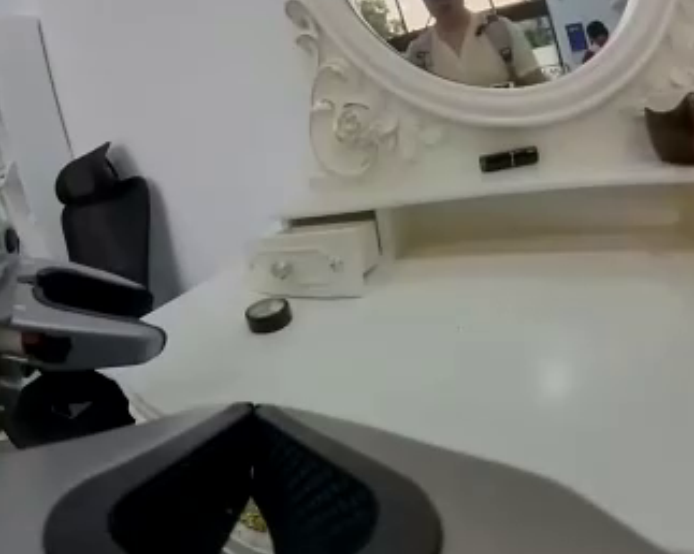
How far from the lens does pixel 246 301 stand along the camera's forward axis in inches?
16.13

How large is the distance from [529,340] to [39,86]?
1.724m

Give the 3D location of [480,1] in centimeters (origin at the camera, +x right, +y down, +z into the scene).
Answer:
(20.6, -36.4, 36.3)

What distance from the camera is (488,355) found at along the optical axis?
0.245 meters

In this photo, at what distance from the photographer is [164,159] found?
75.8cm

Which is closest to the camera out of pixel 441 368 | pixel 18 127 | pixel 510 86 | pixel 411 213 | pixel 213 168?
pixel 441 368

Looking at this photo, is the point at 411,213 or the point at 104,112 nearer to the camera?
the point at 411,213

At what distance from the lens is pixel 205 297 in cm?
44.7

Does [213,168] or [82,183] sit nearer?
[213,168]

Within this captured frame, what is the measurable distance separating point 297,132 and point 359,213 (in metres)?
0.250

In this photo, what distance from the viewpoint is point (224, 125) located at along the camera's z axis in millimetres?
627

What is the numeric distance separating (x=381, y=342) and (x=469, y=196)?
19.1 centimetres

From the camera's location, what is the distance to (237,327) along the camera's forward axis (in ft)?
1.144

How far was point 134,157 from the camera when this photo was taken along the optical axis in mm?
813

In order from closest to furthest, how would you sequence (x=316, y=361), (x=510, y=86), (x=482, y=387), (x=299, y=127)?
(x=482, y=387), (x=316, y=361), (x=510, y=86), (x=299, y=127)

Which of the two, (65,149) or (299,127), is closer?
(299,127)

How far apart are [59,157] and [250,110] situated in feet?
3.495

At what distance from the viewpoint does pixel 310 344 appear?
29.8 cm

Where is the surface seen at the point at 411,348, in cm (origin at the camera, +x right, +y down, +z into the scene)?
(5.3, 5.8, 27.0)

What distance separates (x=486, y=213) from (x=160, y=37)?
0.821 meters

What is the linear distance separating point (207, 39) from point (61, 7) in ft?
2.978

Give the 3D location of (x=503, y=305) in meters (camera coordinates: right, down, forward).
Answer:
(0.144, 0.027, 0.300)

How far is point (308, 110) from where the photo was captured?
1.769 ft
